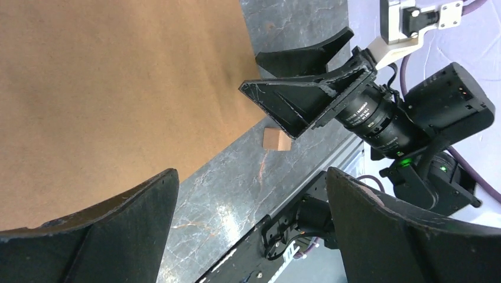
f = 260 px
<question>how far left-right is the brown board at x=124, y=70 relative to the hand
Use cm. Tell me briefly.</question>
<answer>Something like 11.1cm to the left.</answer>
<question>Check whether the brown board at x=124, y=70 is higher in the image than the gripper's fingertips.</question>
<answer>Yes.</answer>
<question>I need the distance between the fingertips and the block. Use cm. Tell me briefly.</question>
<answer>21.1cm, roughly.</answer>
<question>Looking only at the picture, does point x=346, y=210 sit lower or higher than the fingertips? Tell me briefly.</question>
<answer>Point x=346, y=210 is lower in the picture.</answer>
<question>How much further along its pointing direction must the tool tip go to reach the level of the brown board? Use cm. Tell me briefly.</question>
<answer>Around 11.0cm to go.</answer>
